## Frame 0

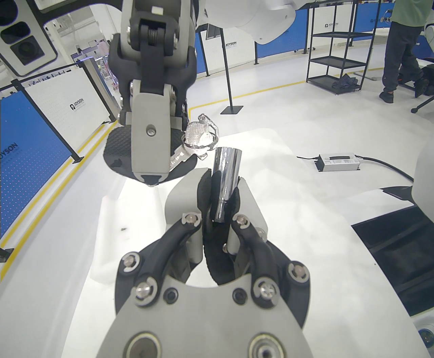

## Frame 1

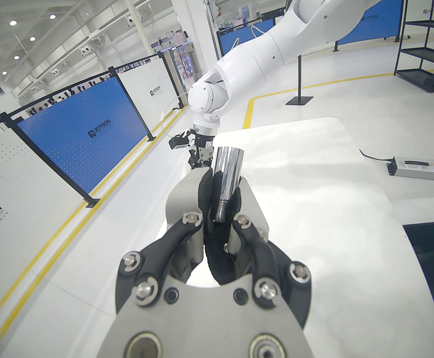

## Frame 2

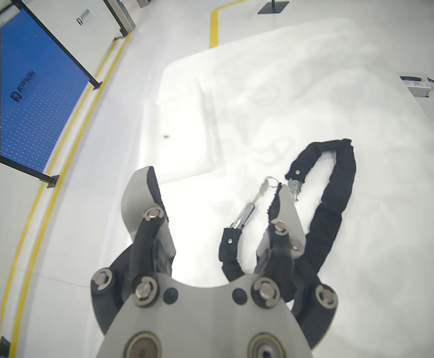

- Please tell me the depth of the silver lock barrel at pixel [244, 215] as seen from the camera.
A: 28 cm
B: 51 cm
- A: 28 cm
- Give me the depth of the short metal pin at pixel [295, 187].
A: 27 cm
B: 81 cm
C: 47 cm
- A: 27 cm
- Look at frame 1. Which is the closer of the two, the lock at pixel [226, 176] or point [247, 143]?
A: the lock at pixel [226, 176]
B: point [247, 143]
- A: the lock at pixel [226, 176]
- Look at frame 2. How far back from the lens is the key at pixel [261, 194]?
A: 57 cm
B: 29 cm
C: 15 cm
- B: 29 cm
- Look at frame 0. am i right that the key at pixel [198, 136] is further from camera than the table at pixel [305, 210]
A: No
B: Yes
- A: No
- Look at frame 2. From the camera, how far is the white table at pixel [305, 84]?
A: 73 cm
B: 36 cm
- B: 36 cm
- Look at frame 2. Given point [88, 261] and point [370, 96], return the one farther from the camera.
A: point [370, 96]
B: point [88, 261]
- B: point [88, 261]
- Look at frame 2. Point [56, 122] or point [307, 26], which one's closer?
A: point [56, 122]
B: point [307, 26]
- B: point [307, 26]
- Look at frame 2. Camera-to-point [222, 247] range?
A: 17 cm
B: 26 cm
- B: 26 cm
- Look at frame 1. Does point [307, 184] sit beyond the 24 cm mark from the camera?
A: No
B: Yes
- B: Yes
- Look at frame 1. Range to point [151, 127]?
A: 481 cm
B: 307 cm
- B: 307 cm
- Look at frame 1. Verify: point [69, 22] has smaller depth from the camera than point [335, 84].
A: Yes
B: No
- B: No
